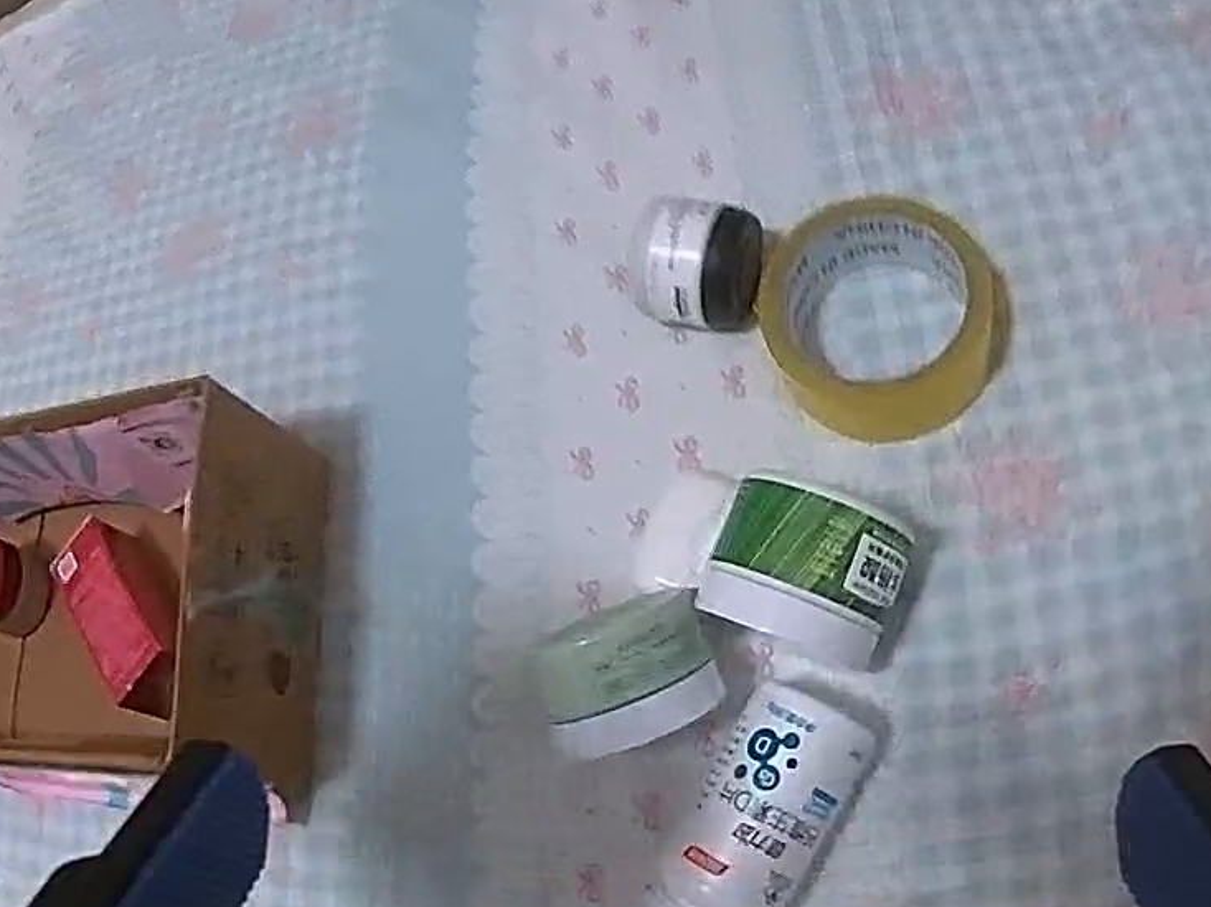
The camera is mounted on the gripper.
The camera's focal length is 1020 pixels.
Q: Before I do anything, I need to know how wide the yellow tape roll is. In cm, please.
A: 9.8
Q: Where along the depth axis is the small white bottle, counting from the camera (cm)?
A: 34.5
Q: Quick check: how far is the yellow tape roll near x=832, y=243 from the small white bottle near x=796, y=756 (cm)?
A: 21.5
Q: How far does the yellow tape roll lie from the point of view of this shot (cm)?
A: 42.7
